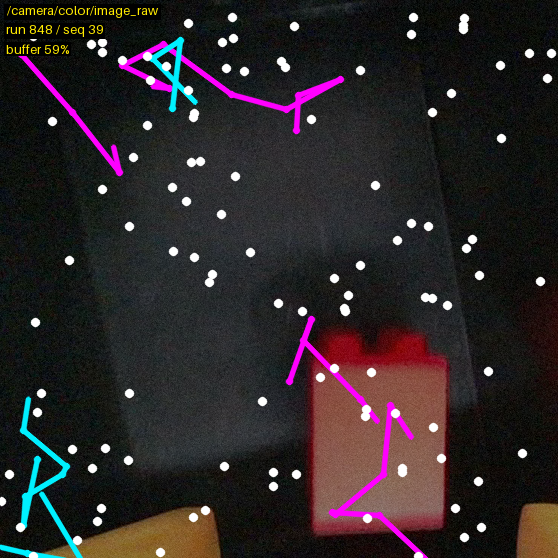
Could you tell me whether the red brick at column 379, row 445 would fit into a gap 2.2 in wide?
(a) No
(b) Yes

(b) Yes

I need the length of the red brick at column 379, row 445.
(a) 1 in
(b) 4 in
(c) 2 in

(c) 2 in

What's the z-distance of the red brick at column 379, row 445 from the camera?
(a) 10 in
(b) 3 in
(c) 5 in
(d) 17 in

(c) 5 in

